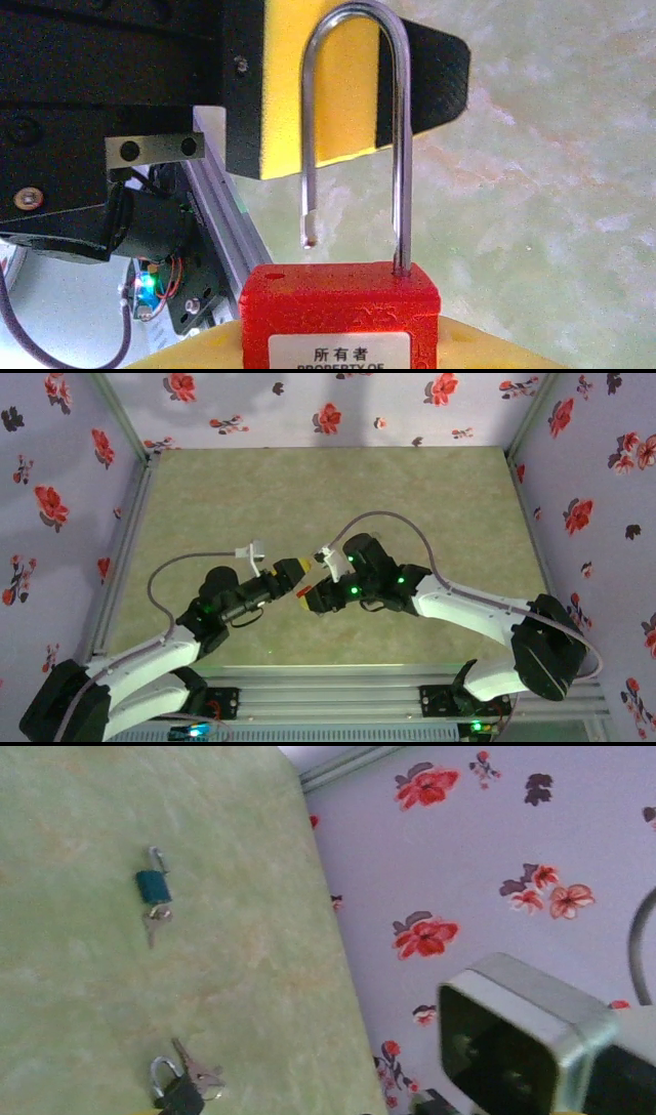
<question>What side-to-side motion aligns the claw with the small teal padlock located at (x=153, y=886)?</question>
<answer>left 16.3 cm</answer>
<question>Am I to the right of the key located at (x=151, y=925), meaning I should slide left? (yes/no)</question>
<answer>yes</answer>
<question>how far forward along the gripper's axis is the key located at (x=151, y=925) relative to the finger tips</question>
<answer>23.8 cm</answer>
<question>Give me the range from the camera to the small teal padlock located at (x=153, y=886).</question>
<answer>33.7 cm</answer>
